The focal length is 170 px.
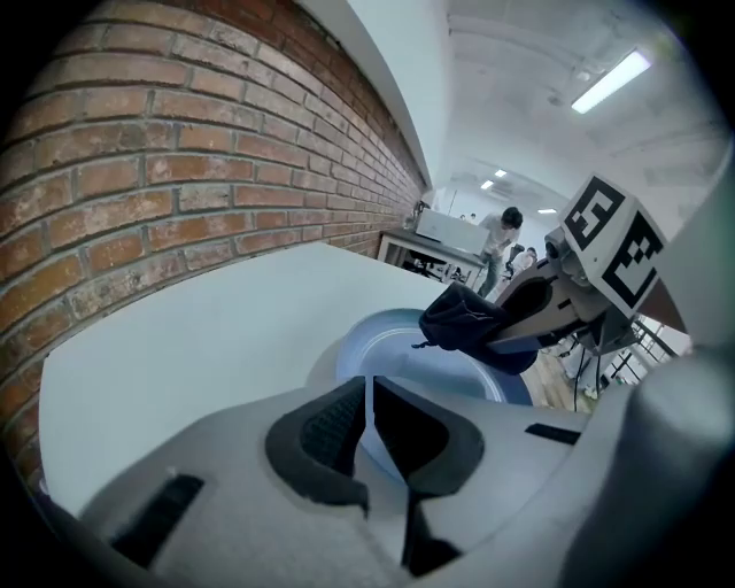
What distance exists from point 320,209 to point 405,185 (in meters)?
1.272

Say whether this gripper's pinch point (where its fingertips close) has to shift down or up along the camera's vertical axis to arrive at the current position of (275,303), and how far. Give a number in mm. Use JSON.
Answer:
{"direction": "up", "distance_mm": 35}

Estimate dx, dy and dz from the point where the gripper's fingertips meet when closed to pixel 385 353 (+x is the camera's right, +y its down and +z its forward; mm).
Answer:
(17, 26, 112)

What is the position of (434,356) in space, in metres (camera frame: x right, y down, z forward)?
(0.098, 0.091, 0.233)

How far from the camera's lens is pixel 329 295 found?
1.105ft

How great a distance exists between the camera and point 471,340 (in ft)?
0.526

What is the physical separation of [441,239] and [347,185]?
1.074 m

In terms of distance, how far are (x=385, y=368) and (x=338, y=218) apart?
2.230 feet

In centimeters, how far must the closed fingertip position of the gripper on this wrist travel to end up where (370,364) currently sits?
9.7

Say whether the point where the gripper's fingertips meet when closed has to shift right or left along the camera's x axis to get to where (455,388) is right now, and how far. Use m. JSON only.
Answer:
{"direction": "right", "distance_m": 0.106}

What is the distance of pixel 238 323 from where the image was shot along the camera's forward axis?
21.9 centimetres

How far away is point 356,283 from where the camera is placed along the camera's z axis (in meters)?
0.407

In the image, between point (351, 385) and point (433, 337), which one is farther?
point (433, 337)

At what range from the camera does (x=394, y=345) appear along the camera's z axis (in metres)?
0.236

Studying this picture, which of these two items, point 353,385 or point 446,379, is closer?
point 353,385

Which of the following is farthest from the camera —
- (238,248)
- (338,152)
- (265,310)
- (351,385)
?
(338,152)

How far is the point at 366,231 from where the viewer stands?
3.471 ft

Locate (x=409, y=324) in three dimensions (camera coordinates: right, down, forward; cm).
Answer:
(6.9, 5.0, 27.2)

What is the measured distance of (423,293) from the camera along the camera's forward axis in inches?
17.09

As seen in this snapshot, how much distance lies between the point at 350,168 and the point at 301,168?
29.5cm

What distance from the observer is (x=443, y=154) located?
212.8 centimetres

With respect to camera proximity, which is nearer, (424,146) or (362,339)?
(362,339)

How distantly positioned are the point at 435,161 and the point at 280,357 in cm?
244.1

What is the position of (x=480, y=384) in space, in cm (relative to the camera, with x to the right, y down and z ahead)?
(15.9, 12.7, 20.1)

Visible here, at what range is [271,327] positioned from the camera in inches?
9.13

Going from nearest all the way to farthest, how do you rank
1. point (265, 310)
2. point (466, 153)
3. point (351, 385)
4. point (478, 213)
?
1. point (351, 385)
2. point (265, 310)
3. point (466, 153)
4. point (478, 213)

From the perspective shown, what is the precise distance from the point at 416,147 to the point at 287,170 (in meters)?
1.130
